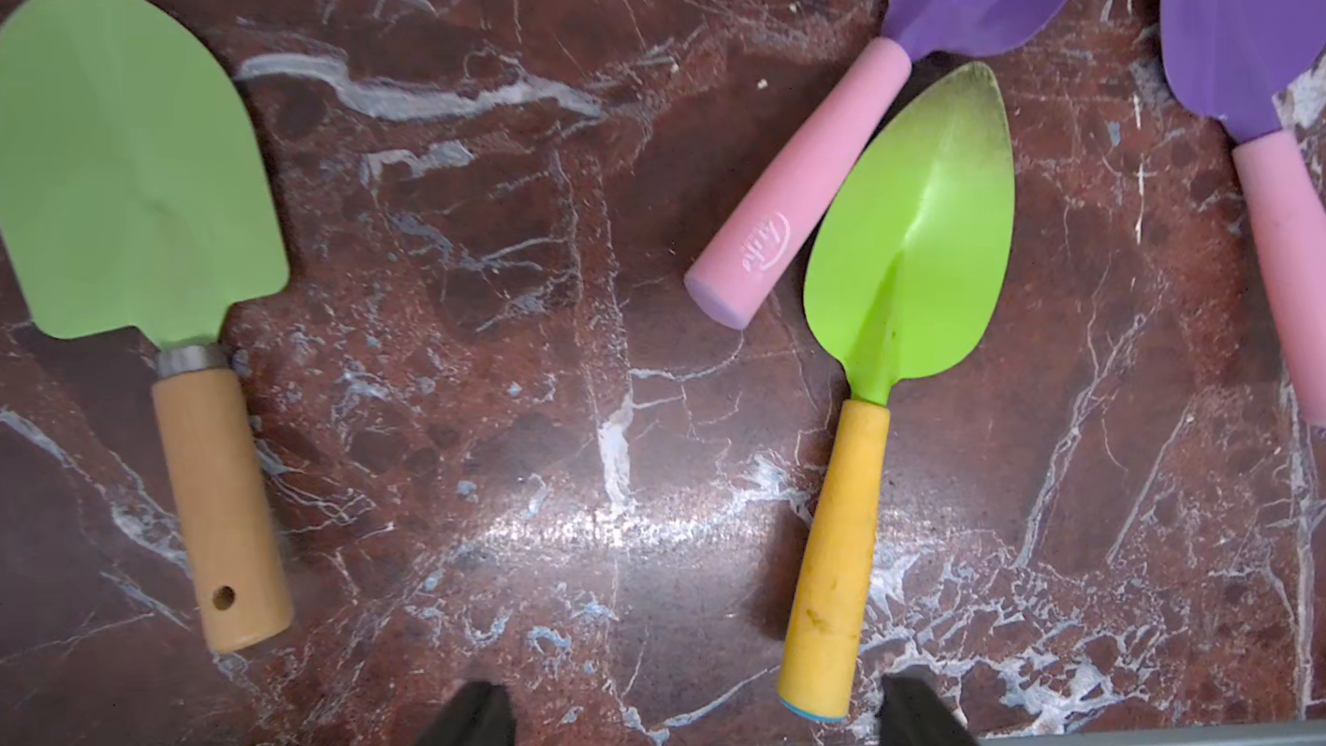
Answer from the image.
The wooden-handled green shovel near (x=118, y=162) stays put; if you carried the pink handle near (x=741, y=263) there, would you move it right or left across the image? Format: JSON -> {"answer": "left"}
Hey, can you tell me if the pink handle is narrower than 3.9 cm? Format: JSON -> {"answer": true}
